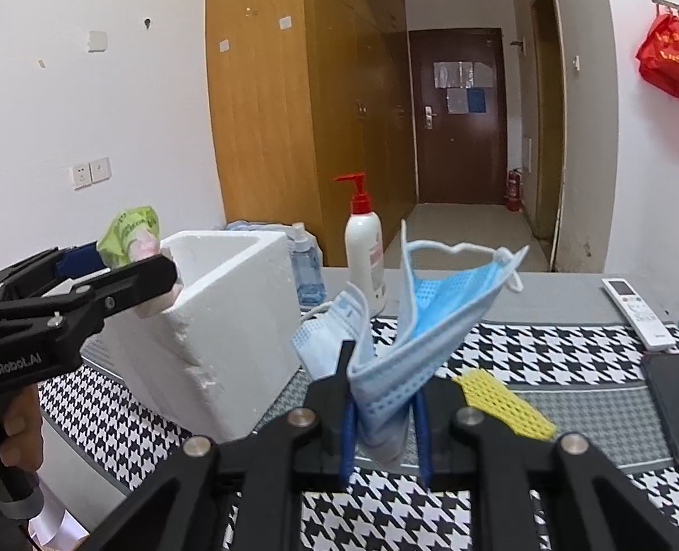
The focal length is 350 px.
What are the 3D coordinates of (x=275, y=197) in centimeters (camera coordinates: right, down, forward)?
(-31.5, -37.7, 163.9)

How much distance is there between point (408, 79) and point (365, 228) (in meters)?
3.602

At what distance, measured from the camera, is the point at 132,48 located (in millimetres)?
1021

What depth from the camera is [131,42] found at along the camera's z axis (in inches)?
39.61

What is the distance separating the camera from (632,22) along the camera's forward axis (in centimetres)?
63.6

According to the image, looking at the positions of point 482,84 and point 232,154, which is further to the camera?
point 482,84

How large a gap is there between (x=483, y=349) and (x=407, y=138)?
3.355m

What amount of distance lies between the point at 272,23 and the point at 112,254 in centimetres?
157.5

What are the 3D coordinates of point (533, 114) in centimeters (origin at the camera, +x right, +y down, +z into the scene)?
(162.8, -139.2, 239.5)

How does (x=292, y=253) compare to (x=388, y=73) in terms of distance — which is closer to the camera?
(x=292, y=253)

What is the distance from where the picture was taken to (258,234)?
37.0cm

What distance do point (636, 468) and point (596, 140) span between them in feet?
4.794

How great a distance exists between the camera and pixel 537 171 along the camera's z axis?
2405mm

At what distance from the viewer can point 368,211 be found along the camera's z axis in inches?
17.29

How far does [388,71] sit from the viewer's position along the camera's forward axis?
2.491m

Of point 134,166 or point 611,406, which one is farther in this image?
point 134,166

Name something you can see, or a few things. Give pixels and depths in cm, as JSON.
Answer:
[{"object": "blue masks", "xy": [416, 328], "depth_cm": 9.7}, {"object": "table", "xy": [581, 357], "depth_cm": 32.6}]

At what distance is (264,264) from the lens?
1.074 feet
